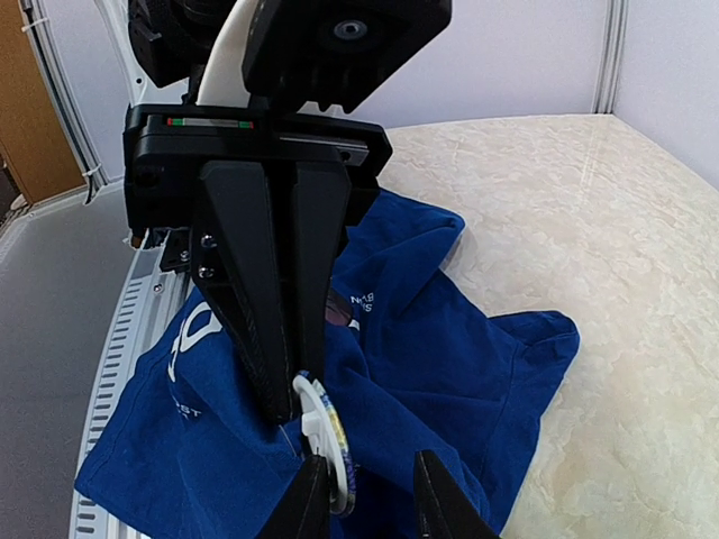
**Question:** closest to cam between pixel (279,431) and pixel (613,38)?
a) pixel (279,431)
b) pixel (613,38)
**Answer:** a

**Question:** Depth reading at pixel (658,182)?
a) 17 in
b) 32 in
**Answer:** a

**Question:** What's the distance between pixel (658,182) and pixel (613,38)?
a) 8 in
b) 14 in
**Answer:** b

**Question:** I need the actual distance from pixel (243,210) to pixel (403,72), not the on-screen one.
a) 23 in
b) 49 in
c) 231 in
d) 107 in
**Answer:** a

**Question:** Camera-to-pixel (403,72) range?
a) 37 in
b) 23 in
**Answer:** b

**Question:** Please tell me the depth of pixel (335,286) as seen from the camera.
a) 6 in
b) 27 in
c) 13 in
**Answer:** c

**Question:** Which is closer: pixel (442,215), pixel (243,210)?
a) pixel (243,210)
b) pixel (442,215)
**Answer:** a

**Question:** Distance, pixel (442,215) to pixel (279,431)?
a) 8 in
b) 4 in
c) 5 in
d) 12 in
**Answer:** d

